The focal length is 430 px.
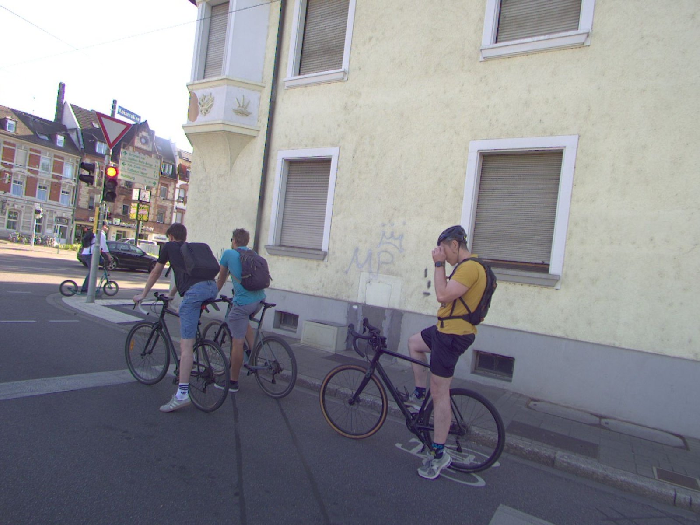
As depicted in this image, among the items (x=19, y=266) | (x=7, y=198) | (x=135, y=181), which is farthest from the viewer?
(x=7, y=198)

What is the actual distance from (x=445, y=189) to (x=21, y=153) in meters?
59.0

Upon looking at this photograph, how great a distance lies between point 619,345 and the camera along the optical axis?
562cm

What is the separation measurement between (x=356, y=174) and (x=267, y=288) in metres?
3.58

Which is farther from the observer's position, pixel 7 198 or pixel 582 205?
pixel 7 198

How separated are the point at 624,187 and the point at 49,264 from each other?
2277 centimetres

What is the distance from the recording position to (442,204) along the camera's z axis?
704 cm

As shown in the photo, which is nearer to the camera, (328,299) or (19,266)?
(328,299)

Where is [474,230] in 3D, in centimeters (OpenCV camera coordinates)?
(198, -49, 688)

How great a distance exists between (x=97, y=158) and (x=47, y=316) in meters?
57.2

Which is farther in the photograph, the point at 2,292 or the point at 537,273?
the point at 2,292

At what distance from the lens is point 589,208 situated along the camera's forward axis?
5.93 m

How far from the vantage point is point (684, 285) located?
534 cm

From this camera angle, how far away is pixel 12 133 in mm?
49009

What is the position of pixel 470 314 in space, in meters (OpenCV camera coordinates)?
(0.97, 0.41, 3.46)

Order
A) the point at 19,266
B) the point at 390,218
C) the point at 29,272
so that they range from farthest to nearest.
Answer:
the point at 19,266 → the point at 29,272 → the point at 390,218

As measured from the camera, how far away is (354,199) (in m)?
7.93

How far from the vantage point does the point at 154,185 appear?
11144 mm

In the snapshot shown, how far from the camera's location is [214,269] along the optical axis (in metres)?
4.24

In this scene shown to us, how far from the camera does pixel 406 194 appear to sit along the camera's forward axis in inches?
291

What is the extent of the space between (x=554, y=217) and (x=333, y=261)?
12.4 ft

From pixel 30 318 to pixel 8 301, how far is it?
2.23 meters

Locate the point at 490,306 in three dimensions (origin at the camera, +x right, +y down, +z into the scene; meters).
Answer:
(1.13, 0.34, 3.46)
